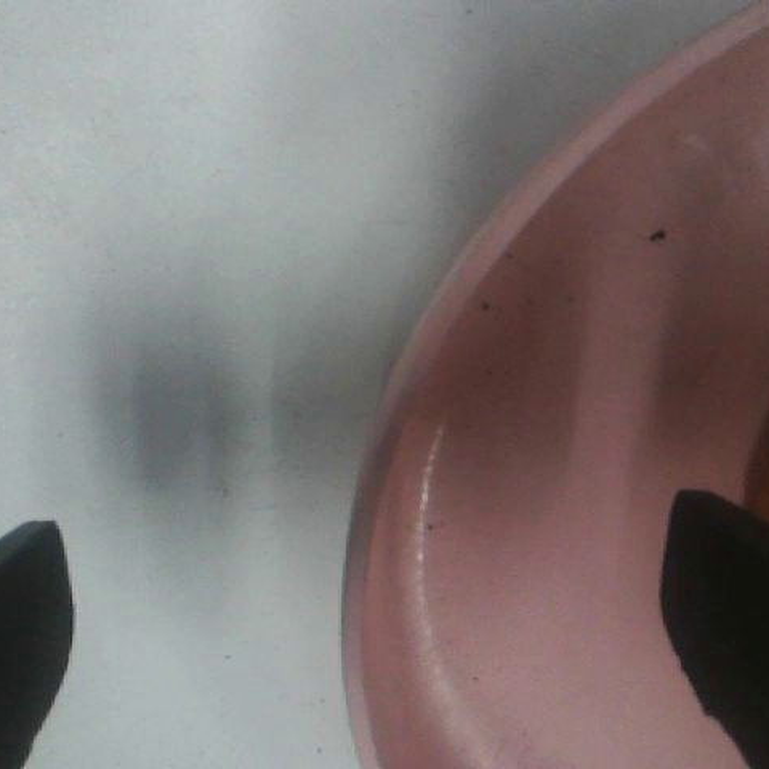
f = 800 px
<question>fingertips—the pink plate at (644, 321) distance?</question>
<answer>0.064 meters.</answer>
